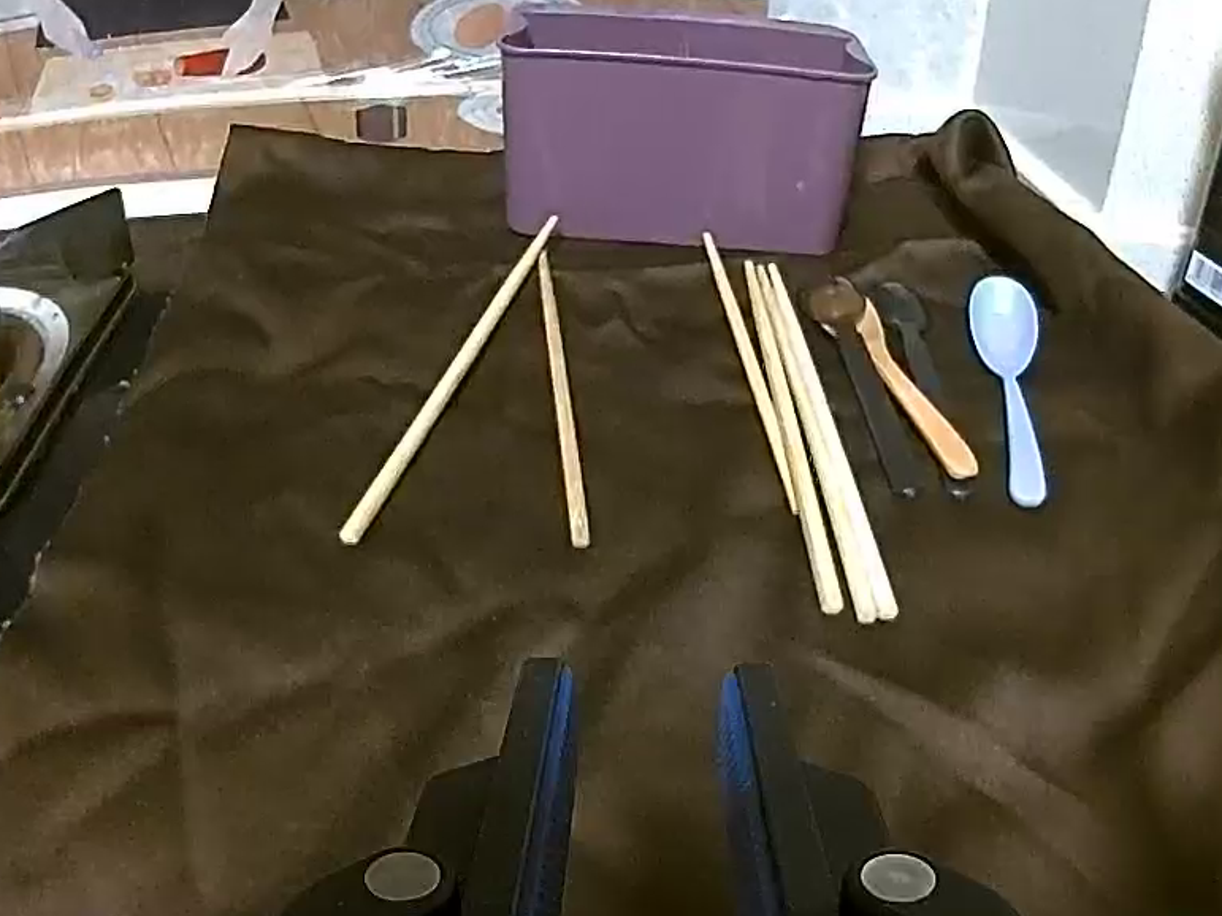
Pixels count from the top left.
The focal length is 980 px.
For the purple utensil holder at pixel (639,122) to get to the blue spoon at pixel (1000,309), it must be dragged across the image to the right.
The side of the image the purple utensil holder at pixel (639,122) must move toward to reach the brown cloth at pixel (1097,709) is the right.
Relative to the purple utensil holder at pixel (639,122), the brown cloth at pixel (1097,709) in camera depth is closer.
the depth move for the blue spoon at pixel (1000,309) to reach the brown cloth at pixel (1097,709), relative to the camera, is closer
